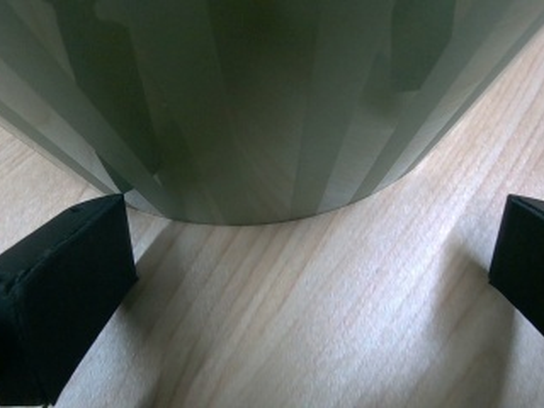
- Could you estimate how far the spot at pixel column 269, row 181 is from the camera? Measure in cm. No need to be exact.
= 8
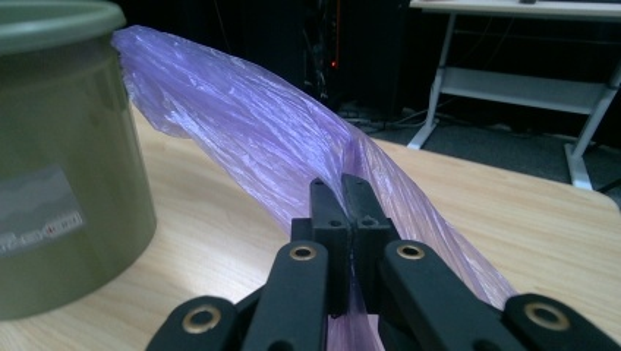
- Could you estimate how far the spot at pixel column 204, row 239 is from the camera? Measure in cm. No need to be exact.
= 31
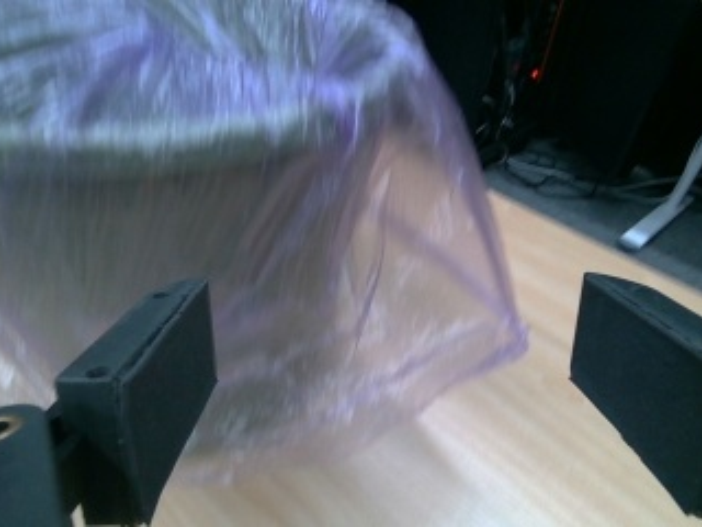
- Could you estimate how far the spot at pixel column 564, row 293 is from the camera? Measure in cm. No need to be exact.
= 39
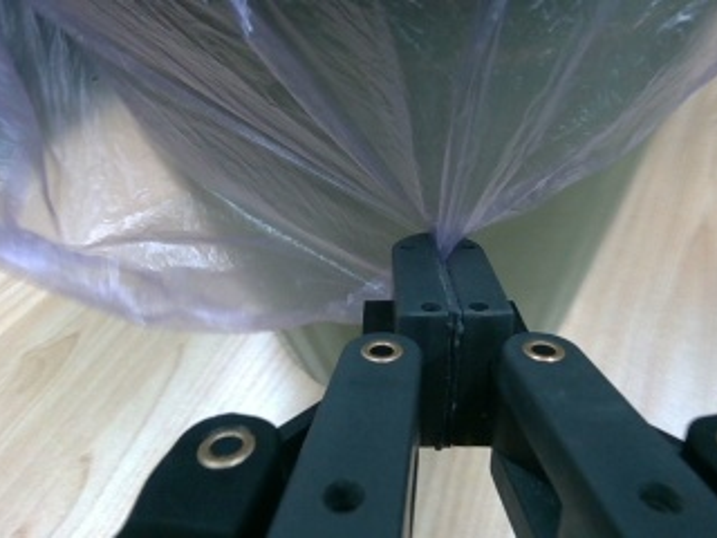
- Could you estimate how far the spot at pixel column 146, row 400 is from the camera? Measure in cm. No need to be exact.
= 24
